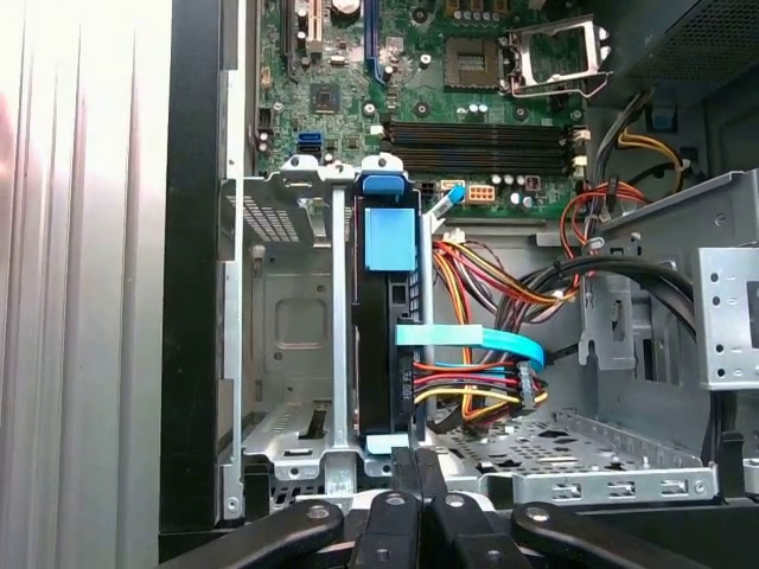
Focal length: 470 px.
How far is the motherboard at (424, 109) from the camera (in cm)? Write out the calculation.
Actual size ~ 24.4 cm
Endpoints: (259, 109), (584, 109)
Apparent size = 584 - 259 = 325 px
Distance from the camera = focal length * actual size / apparent size = 470 * 24.4 / 325 = 35.3 cm
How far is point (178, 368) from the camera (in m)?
0.167
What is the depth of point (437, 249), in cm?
29.7
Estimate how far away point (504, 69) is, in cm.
35.6
